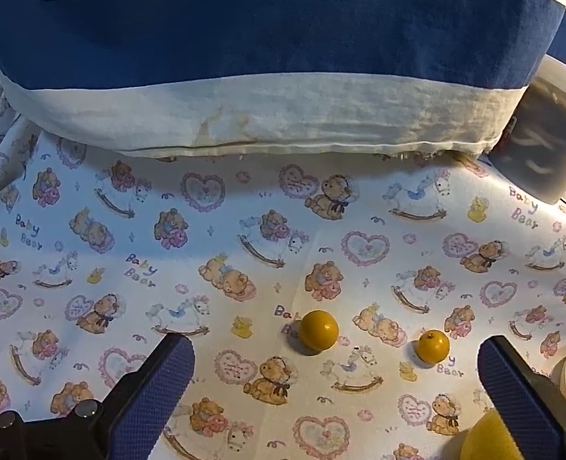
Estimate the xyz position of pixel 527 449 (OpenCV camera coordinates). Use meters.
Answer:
(0.061, 0.058, 0.057)

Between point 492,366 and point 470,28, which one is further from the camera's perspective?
point 470,28

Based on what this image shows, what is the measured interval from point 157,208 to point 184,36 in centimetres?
14.4

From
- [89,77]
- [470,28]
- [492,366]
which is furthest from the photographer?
[89,77]

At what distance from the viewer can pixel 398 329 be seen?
0.27 metres

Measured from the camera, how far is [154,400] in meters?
0.08

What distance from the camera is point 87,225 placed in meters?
0.27

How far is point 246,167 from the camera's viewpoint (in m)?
0.24

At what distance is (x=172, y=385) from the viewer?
0.10 meters

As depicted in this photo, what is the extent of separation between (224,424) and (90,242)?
193mm

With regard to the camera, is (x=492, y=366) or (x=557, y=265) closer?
(x=492, y=366)

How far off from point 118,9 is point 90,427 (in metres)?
0.19

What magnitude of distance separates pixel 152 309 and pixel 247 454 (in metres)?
0.12

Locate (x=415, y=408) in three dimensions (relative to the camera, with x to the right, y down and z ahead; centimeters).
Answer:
(9.3, 13.1, 20.8)

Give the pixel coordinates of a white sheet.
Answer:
(59, 311)

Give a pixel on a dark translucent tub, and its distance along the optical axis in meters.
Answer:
(550, 146), 0.191 meters

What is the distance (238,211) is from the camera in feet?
0.84

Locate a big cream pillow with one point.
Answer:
(279, 36)

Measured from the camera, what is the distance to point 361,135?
17.2 centimetres

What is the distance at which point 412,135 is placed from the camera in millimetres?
171
